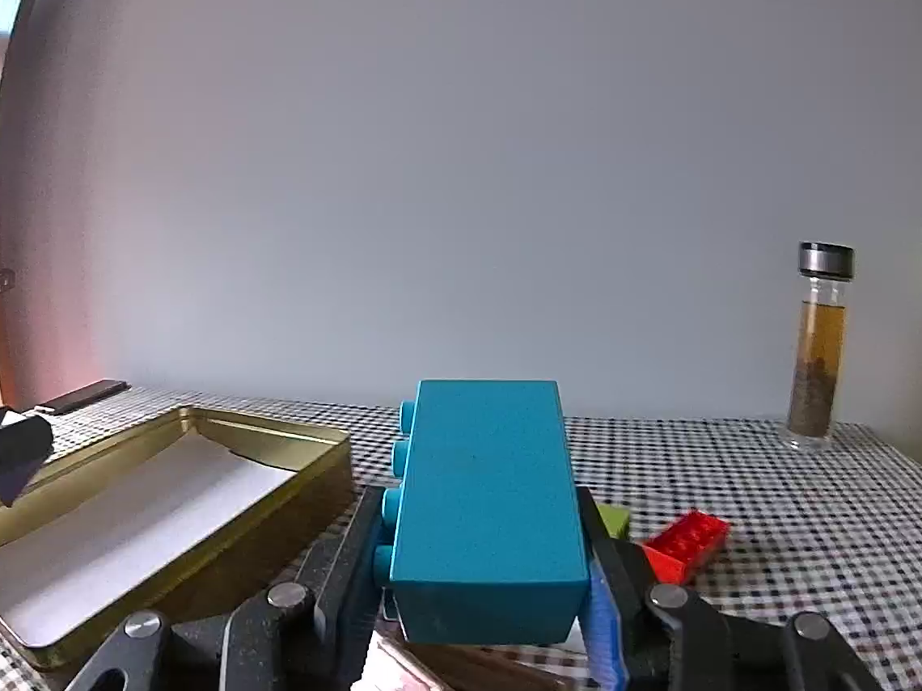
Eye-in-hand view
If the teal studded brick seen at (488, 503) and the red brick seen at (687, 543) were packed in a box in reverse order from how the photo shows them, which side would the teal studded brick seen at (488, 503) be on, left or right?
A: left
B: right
B
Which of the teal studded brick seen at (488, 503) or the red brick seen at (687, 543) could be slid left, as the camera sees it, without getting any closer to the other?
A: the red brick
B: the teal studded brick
B
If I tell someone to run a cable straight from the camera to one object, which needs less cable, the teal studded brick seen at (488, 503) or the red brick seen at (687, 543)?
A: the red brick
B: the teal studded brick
B
